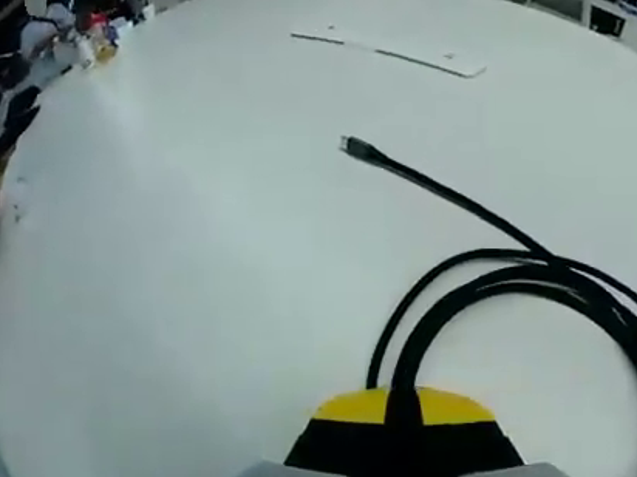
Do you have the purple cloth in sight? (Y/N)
N
